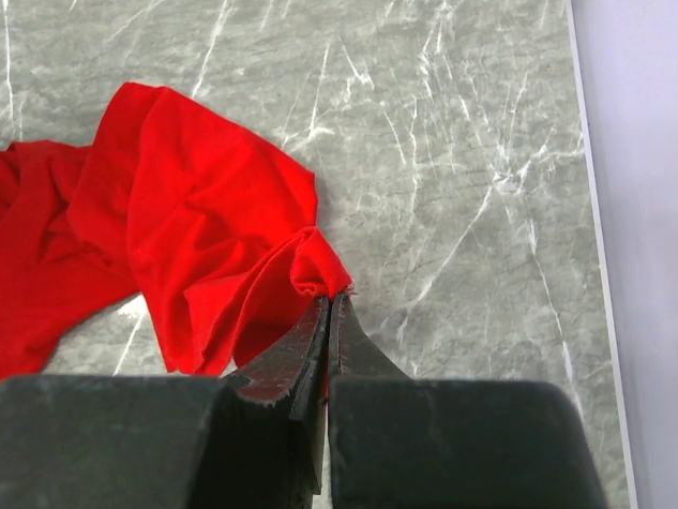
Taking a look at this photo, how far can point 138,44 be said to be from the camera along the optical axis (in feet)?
1.349

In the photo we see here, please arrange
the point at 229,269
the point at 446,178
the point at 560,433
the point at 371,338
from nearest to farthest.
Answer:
the point at 560,433 < the point at 229,269 < the point at 371,338 < the point at 446,178

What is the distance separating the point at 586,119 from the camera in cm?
39.3

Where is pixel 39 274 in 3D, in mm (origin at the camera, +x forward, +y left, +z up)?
(356, 253, -17)

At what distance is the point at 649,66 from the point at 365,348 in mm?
402

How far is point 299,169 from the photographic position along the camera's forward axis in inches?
14.23

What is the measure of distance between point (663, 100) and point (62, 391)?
0.437m

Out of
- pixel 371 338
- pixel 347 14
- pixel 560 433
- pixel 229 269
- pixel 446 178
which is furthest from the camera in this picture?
pixel 347 14

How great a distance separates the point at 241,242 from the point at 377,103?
0.187 meters

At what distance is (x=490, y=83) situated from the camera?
40.1cm

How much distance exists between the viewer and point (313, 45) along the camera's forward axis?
16.10 inches

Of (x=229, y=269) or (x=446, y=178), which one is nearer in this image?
(x=229, y=269)

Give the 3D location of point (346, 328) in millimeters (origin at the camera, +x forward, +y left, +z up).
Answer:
(110, -2, -19)

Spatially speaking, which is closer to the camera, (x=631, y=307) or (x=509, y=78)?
(x=631, y=307)

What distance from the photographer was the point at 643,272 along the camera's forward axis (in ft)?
1.171

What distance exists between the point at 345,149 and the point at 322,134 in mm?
26

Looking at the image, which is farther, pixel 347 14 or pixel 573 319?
pixel 347 14

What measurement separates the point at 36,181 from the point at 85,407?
0.394 m

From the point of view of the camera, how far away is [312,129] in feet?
1.291

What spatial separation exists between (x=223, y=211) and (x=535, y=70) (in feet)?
1.065

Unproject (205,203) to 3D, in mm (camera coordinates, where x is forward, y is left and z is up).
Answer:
(332, 105, 40)

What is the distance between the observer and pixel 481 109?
0.395 metres

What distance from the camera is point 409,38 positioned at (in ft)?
1.345
